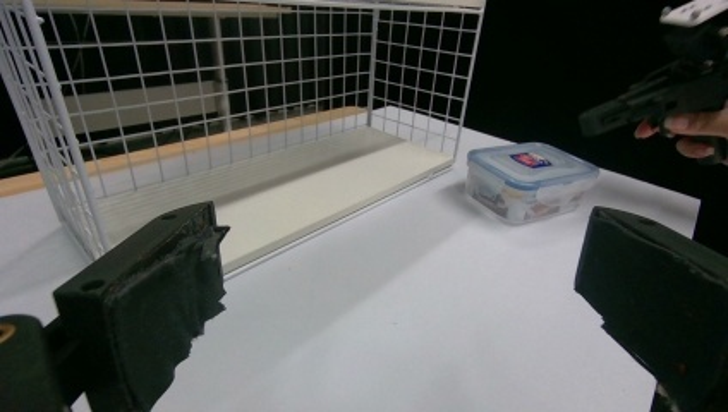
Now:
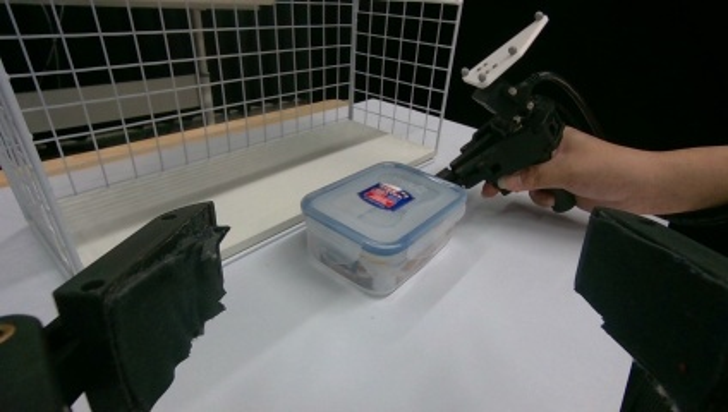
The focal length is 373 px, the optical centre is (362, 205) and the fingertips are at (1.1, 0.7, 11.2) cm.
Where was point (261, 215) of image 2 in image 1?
[283, 220]
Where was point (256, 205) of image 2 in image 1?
[278, 209]
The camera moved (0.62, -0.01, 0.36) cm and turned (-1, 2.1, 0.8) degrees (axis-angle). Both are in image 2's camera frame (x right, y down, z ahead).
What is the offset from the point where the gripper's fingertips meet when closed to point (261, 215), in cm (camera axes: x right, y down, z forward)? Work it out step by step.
Match in image 1: (283, 220)
Lens distortion: small
With the camera's turn undone = (283, 220) rotated by (1, -2.1, -0.8) degrees = (269, 215)
Disparity in x = 269 - 261 = 8 px, too small to triangulate
Depth ≈ 32.4 cm
Right of the camera = (x - centre x) * depth / focal length = (261 - 362) * 32.4 / 373 = -8.8 cm
Down from the camera = (y - centre y) * depth / focal length = (215 - 205) * 32.4 / 373 = 0.9 cm
Offset = (right, down, depth) - fingertips = (-8.8, 0.9, 32.4) - (1.1, 0.7, 11.2) = (-9.9, 0.2, 21.2) cm
Is that point where the fingertips would close? no
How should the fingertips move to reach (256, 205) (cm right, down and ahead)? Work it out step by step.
Match in image 1: (278, 209)
Lens distortion: small
With the camera's turn undone = (278, 209) rotated by (1, -2.1, -0.8) degrees = (264, 204)
Disparity in x = 264 - 256 = 8 px, too small to triangulate
Depth ≈ 33.8 cm
Right of the camera = (x - centre x) * depth / focal length = (256 - 362) * 33.8 / 373 = -9.6 cm
Down from the camera = (y - centre y) * depth / focal length = (205 - 205) * 33.8 / 373 = 0.0 cm
Offset = (right, down, depth) - fingertips = (-9.6, 0.0, 33.8) - (1.1, 0.7, 11.2) = (-10.7, -0.7, 22.6) cm
Is that point where the fingertips would close? no
